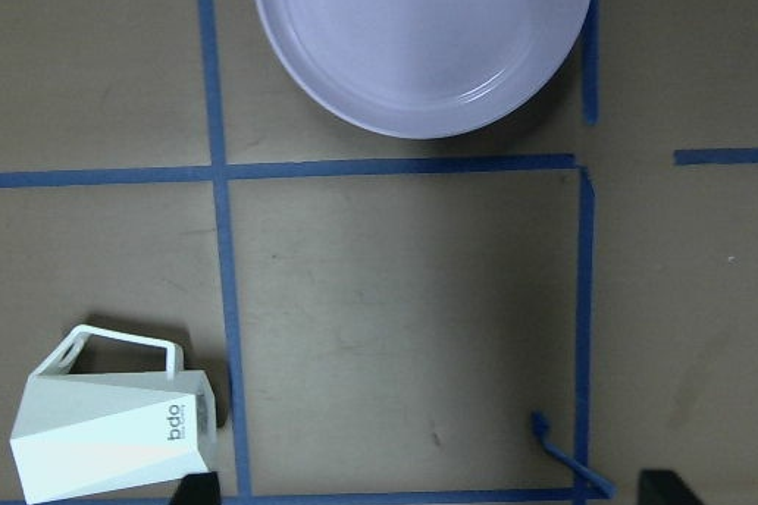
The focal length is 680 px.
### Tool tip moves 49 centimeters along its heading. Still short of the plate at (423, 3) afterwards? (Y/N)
N

